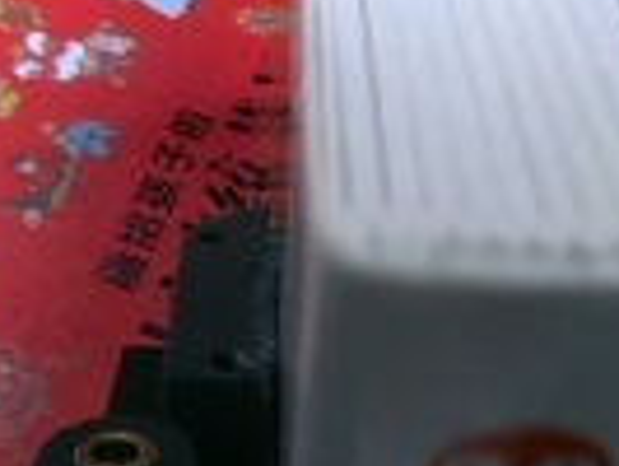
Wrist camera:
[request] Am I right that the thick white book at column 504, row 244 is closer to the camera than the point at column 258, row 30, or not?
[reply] Yes.
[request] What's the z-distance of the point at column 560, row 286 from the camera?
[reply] 3.9 centimetres.
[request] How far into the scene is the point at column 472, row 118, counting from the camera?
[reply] 4.4 centimetres.
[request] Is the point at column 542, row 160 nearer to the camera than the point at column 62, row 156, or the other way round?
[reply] The point at column 542, row 160.
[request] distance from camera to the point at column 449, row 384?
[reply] 4.2 centimetres.
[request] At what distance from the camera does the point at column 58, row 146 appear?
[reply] 22.6 centimetres.
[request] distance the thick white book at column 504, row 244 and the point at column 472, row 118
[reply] 0.8 centimetres.
